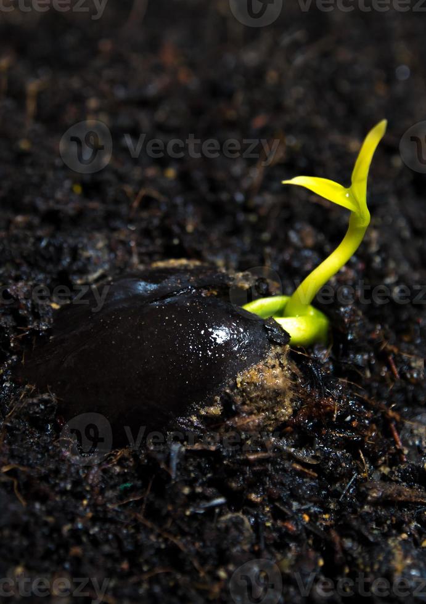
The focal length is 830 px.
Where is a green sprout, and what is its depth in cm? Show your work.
Position in the image: (359, 221)
Edges: (291, 341), (383, 119)
Size in pixels = √((383 - 291)² + (341 - 119)²) = 240 px
Physical size ≈ 1.9 cm
Depth = focal length · physical size / size in pixels = 830 · 1.9 / 240 = 6.6 cm
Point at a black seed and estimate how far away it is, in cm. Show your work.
Position in the image: (148, 349)
Edges: (19, 379), (274, 322)
Size in pixels = √((274 - 19)² + (379 - 322)²) = 261 px
Physical size ≈ 2.0 cm
Depth = focal length · physical size / size in pixels = 830 · 2.0 / 261 = 6.4 cm
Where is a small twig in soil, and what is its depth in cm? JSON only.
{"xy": [397, 441], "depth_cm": 6.7}
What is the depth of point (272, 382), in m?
0.063
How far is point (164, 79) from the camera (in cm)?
10.0
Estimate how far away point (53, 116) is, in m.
0.093
